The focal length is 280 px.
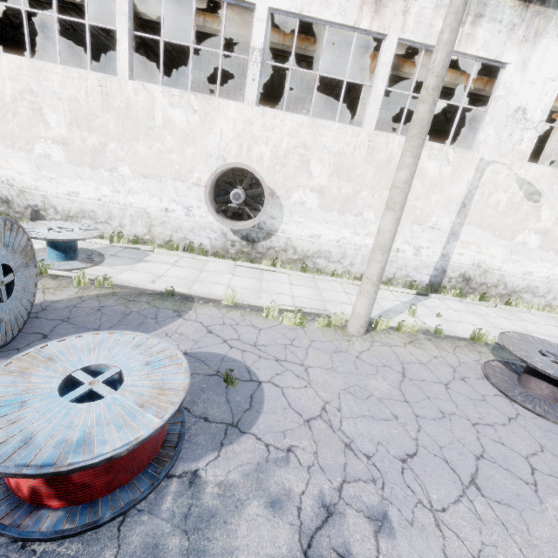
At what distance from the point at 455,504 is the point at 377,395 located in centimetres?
181

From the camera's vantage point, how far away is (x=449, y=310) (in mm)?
9984

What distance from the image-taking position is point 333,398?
4.82m

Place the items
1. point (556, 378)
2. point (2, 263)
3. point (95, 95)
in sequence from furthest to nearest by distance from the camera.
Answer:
point (95, 95)
point (556, 378)
point (2, 263)

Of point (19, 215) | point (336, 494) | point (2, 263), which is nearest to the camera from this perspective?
point (336, 494)

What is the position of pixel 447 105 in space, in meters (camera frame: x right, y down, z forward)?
(11.67, -12.03, 19.30)

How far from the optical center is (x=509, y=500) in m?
3.66

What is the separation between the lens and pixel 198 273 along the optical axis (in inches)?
358

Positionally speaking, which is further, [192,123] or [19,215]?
[19,215]

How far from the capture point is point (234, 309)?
7.20 meters

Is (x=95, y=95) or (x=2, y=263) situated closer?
(x=2, y=263)

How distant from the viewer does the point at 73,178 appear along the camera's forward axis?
32.6 feet

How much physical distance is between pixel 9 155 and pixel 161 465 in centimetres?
1206

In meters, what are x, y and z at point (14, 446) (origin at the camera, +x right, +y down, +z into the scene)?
(-2.24, 1.42, 2.36)

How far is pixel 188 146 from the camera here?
31.6 feet

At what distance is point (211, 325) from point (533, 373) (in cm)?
700

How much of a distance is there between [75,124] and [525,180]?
15940mm

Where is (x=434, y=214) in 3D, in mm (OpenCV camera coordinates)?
(5914, -2435, 10602)

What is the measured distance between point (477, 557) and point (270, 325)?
15.8ft

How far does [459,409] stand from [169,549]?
503cm

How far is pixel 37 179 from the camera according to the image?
9914 millimetres

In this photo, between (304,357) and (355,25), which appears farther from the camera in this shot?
(355,25)

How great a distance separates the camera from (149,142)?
377 inches
